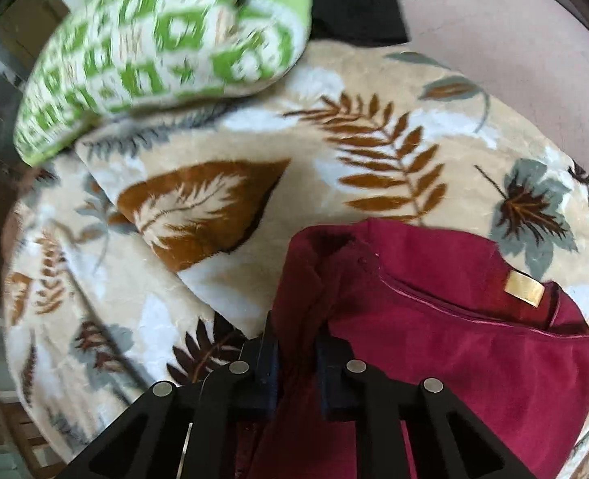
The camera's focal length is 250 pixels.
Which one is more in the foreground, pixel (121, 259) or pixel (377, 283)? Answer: pixel (377, 283)
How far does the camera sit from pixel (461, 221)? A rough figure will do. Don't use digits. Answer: six inches
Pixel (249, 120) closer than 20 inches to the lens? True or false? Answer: true
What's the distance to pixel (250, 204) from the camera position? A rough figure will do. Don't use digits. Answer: seven inches
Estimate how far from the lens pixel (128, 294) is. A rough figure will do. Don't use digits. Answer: seven inches
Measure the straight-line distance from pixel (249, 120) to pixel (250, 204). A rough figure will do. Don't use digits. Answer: four inches
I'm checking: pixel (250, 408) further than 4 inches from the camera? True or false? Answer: false
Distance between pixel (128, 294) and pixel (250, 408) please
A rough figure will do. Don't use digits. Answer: seven inches
